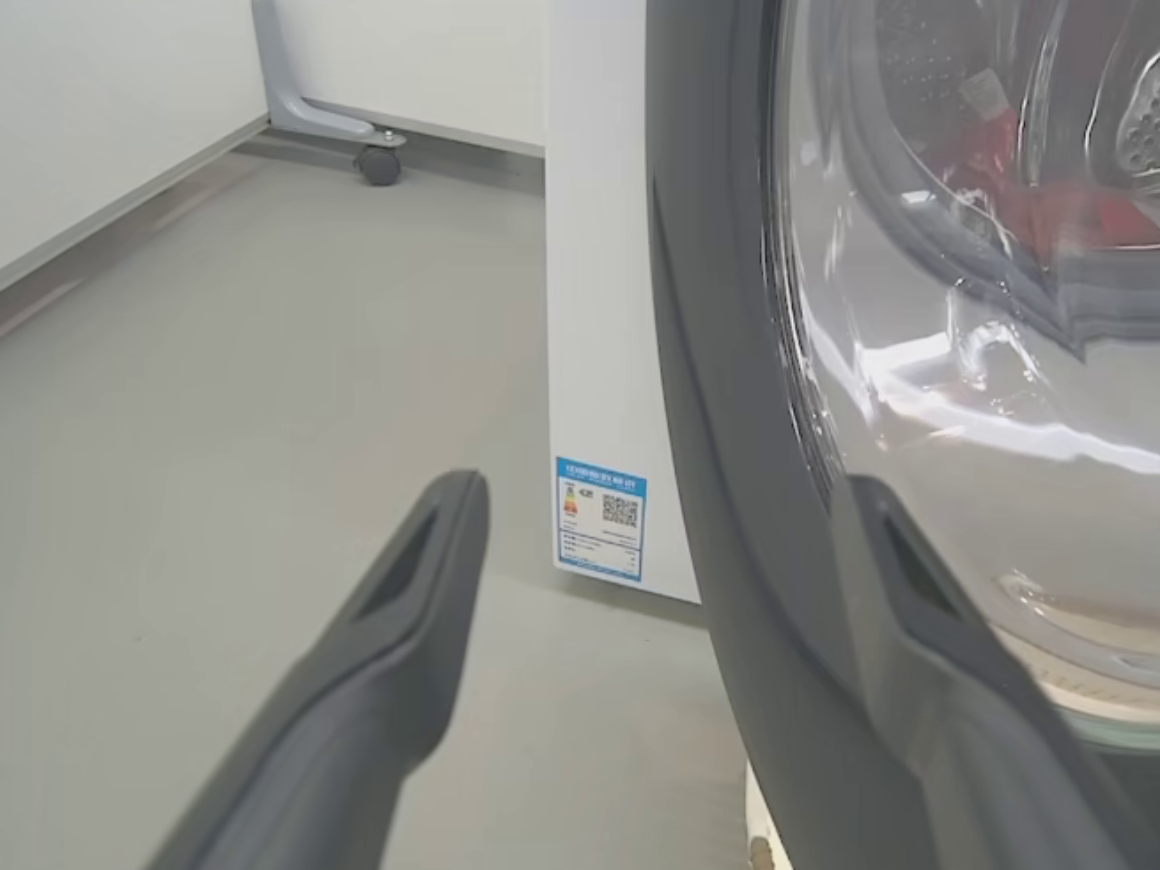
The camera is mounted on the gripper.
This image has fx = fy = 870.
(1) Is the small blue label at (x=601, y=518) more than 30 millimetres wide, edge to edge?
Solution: Yes
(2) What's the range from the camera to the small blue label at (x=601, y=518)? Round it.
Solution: Approx. 23 inches
